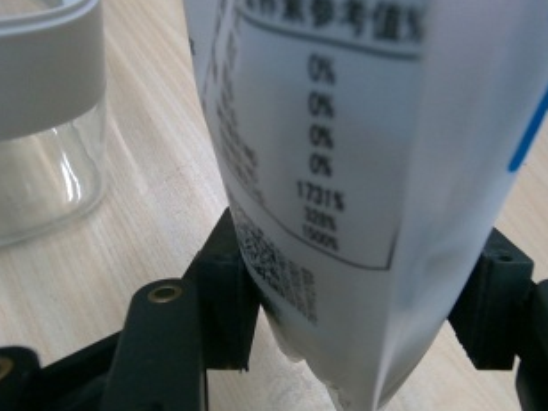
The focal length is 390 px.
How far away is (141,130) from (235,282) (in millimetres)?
159

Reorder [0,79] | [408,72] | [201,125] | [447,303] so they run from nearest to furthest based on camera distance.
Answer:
[408,72], [447,303], [0,79], [201,125]

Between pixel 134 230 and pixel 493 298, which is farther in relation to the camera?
pixel 134 230

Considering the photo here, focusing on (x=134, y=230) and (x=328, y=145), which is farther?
(x=134, y=230)

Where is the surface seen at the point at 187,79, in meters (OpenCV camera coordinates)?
(-0.051, -0.076, 0.238)

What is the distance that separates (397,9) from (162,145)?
0.192 meters

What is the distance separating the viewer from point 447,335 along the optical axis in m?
0.210

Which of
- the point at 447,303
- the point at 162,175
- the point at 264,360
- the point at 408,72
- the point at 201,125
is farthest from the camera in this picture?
the point at 201,125

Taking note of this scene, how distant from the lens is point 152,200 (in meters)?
0.193

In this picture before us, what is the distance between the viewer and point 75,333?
157 millimetres

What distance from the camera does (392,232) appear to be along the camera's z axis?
1.84 inches

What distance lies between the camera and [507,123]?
0.042 metres

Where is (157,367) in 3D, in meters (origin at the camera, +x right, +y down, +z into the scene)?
(-0.016, 0.022, 0.054)

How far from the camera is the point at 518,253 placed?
0.071 metres

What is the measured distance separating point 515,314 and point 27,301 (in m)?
0.165

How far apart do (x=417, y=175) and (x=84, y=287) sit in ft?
0.521

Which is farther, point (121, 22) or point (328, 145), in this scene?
point (121, 22)

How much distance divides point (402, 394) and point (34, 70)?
19.5 centimetres

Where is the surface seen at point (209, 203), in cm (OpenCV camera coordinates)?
(-3.2, -0.1, 20.2)

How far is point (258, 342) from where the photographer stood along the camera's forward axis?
177 millimetres

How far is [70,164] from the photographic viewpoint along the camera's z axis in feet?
0.617

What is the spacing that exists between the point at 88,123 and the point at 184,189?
5.7 centimetres

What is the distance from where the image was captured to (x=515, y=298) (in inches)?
2.75
